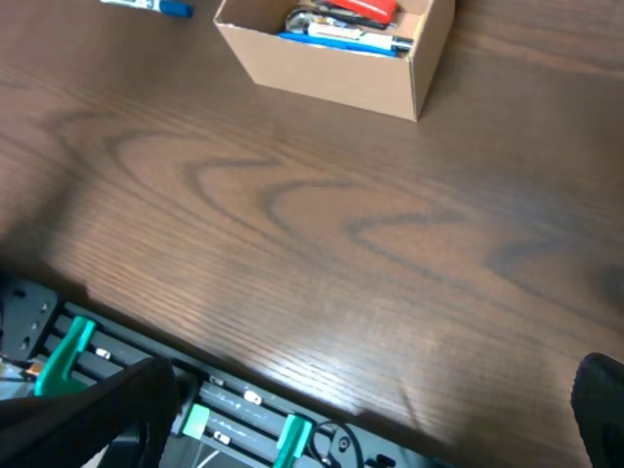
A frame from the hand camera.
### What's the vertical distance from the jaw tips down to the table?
approximately 28.9 centimeters

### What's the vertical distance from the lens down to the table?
approximately 38.8 centimeters

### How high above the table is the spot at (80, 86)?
approximately 0.0 centimeters

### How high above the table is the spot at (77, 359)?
approximately 2.0 centimeters

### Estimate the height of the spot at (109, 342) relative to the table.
approximately 1.9 centimeters

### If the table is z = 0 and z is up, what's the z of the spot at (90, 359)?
approximately 1.9 centimeters

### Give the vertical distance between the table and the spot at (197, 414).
approximately 2.1 centimeters

